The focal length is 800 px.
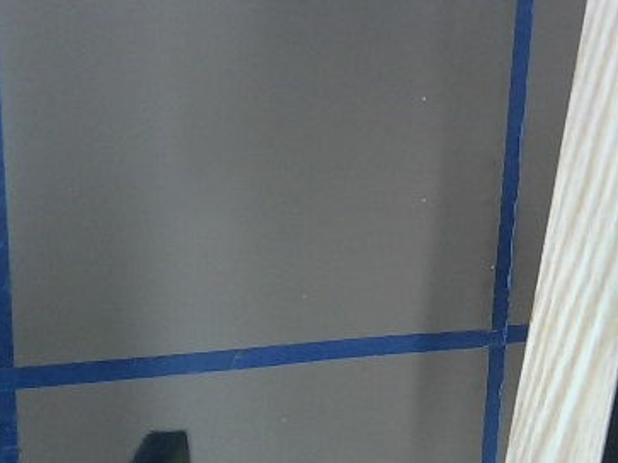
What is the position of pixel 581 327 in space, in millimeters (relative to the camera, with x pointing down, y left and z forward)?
(24, -68, 194)

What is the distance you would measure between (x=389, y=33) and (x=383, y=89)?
0.026 m

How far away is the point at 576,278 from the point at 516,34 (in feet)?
0.733

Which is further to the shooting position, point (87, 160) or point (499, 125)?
point (499, 125)

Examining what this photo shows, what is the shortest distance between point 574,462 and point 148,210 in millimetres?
218

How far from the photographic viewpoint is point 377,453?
0.407m

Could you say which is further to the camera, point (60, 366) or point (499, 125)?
point (499, 125)

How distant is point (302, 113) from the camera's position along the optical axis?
0.364m

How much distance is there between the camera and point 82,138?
0.339m

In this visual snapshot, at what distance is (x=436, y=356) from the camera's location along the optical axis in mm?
407

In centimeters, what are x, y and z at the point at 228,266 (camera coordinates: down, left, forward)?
(1.6, 3.6, 36.7)

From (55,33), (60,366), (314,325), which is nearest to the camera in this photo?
(55,33)

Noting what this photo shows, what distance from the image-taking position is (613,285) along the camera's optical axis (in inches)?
7.24

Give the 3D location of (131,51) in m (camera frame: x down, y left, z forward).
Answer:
(-0.074, 0.073, 0.339)

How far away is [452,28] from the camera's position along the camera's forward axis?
37.8cm

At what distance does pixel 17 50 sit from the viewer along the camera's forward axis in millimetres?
326

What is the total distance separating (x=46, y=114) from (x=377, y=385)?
0.653 feet

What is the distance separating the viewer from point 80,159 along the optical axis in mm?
340

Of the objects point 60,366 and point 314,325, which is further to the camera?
point 314,325

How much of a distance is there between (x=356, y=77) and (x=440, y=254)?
3.85 inches

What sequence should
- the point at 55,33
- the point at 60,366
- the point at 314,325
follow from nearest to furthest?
the point at 55,33 < the point at 60,366 < the point at 314,325

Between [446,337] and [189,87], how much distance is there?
0.585 ft

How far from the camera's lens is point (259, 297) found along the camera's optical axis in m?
0.374
